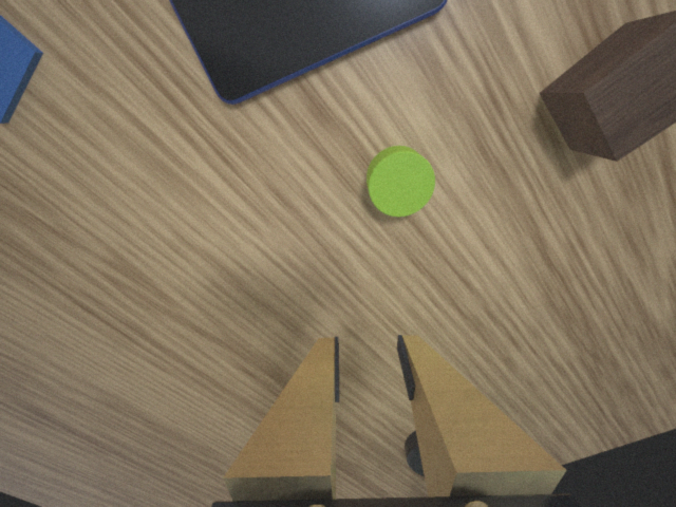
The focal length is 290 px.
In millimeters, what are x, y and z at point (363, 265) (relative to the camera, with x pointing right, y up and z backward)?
(22, -10, -244)

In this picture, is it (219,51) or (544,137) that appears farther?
(544,137)

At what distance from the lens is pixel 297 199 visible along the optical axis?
0.714ft

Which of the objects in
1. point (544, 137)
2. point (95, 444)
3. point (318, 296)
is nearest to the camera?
point (544, 137)

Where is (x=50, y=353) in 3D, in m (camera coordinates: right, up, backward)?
(-0.300, -0.104, -0.304)

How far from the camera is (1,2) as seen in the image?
16.6cm

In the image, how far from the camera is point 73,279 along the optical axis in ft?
0.846

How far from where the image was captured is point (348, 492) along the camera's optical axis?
43.5cm

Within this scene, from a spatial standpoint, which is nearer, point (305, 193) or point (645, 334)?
point (305, 193)

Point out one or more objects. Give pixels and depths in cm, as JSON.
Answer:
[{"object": "block", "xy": [619, 90], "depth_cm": 14.6}, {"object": "cylinder", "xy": [399, 181], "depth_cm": 18.5}]

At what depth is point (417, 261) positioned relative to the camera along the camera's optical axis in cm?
24.1

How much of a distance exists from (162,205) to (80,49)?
0.100 m

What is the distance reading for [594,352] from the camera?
28.6 cm

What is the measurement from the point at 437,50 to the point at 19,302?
405 mm

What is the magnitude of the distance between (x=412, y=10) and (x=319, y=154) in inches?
3.68

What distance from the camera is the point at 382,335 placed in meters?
0.282

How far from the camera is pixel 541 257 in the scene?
237 millimetres

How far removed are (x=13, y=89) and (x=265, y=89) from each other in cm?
15.8
